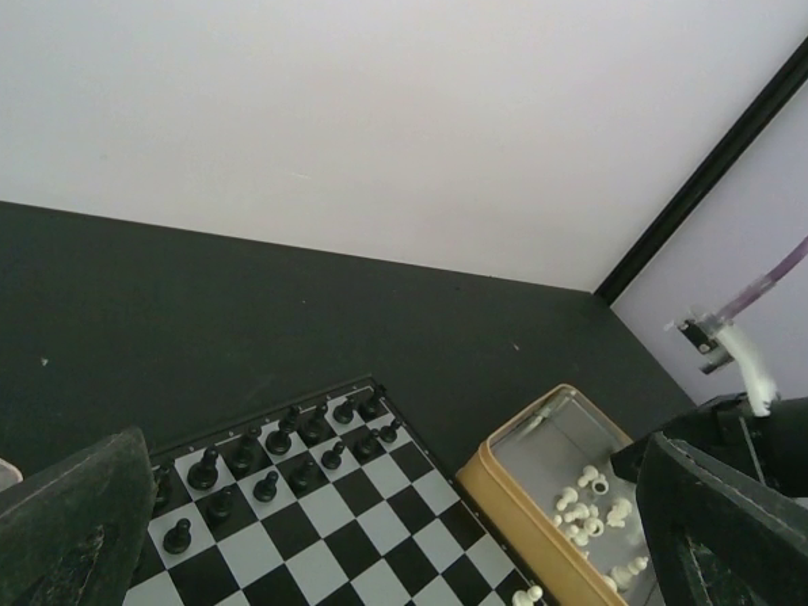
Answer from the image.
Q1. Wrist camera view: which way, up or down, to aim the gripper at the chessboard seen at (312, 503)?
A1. Down

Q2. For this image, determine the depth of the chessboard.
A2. 37.6 cm

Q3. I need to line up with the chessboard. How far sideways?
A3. 6.2 cm left

